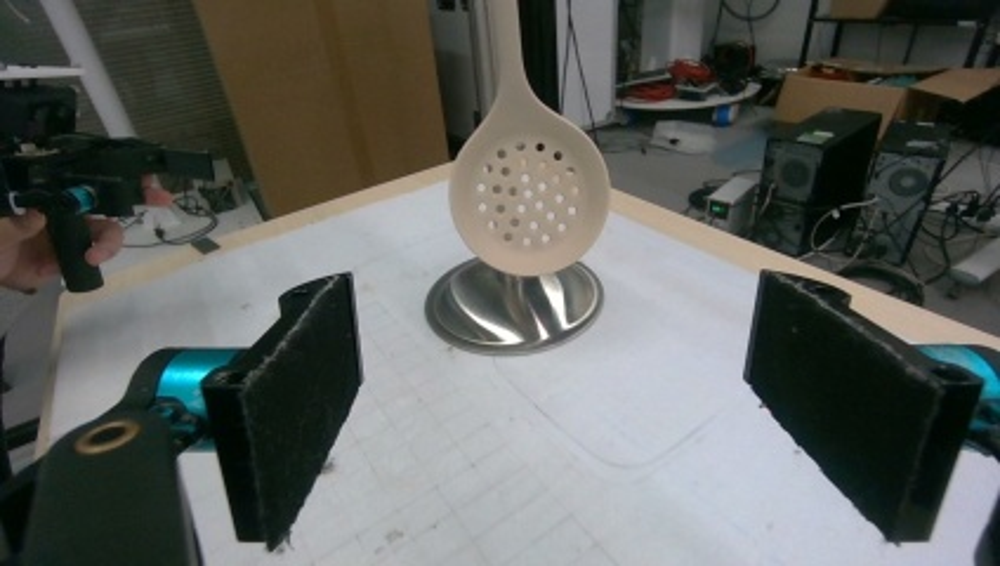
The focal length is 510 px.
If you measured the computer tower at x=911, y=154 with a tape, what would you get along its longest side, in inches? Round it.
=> Roughly 16 in
